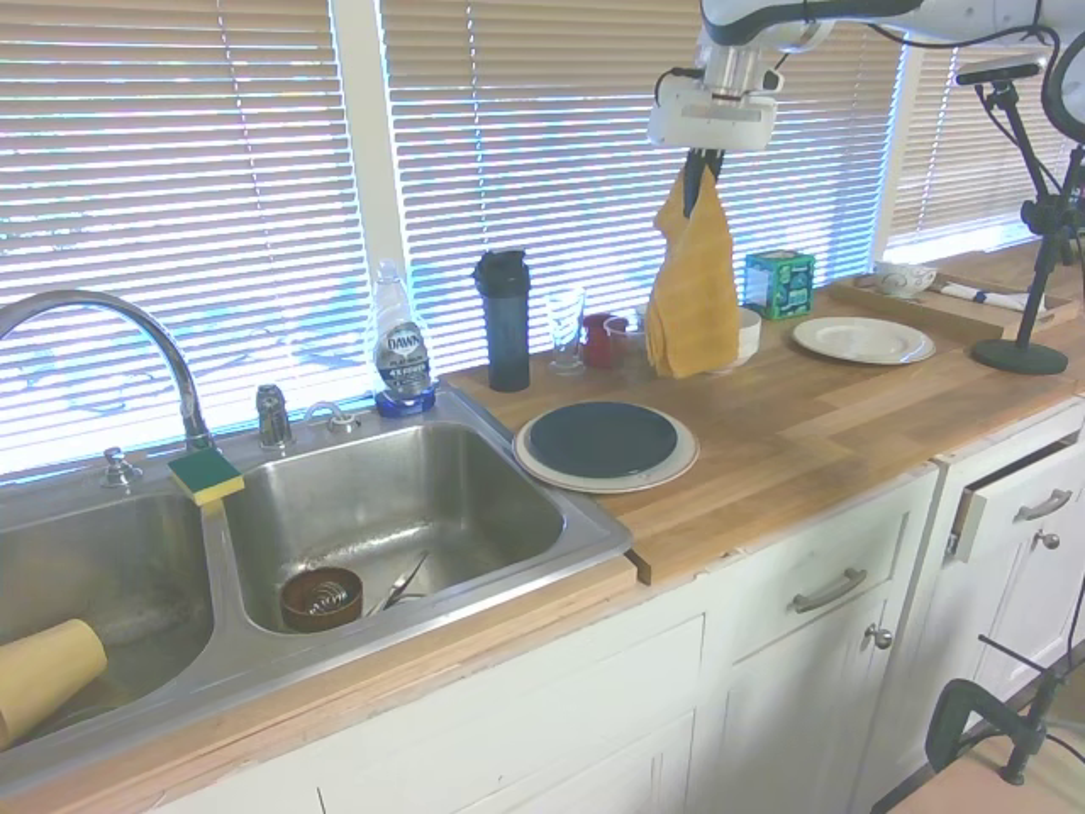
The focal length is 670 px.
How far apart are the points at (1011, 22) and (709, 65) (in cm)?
35.8
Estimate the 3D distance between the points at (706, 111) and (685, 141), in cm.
4.7
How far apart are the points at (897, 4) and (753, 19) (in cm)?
14.9
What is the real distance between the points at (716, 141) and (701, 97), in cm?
6.8
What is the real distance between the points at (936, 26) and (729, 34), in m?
0.21
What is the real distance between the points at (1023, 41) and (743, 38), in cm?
26.8
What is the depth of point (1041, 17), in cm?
58.5
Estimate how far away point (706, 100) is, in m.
0.91
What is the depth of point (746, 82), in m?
0.89
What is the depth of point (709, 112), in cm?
91.9
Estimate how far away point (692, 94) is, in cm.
89.1
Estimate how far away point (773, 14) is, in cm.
71.8
